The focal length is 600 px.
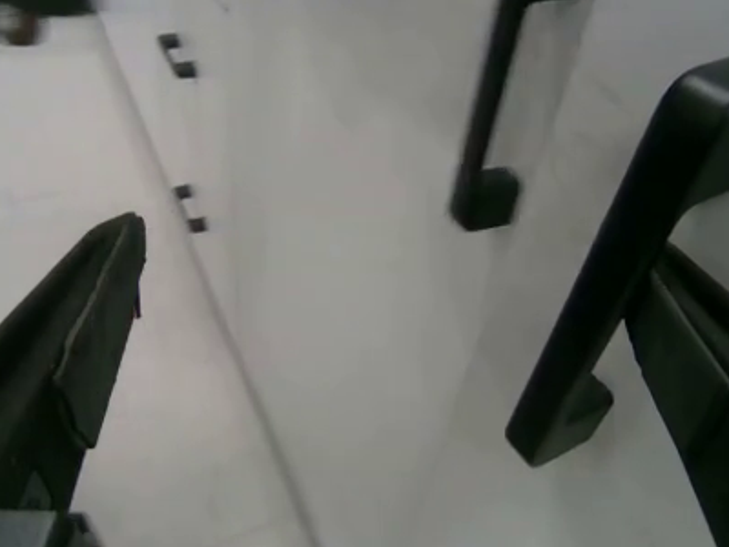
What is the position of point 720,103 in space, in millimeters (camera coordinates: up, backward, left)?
(31, -111, -64)

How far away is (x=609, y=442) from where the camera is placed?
0.194 metres

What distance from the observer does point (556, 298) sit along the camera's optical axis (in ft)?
0.668

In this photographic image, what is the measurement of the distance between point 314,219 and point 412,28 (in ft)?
0.573

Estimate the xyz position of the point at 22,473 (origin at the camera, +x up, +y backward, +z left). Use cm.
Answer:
(-2.5, -7.4, 4.3)

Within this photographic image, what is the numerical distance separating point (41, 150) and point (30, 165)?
0.058 m

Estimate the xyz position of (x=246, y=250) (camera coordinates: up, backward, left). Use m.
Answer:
(0.024, -0.607, 0.120)

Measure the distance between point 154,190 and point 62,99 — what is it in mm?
467

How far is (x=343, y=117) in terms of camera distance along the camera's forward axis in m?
0.328

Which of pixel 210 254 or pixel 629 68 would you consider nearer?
pixel 629 68

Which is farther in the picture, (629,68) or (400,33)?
(400,33)

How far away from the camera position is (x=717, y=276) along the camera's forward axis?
0.491ft

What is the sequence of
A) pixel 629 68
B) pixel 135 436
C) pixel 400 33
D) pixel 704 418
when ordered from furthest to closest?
pixel 135 436 → pixel 400 33 → pixel 629 68 → pixel 704 418

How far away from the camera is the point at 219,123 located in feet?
2.023

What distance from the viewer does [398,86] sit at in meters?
0.268

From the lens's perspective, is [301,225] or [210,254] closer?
[301,225]

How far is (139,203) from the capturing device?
1153 mm

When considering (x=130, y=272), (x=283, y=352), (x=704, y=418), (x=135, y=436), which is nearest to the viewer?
(x=704, y=418)

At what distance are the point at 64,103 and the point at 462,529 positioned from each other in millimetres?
1451

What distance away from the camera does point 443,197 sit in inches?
9.95

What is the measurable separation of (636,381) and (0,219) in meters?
1.179

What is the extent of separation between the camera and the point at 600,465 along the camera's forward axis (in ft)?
0.658

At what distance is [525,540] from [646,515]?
74mm
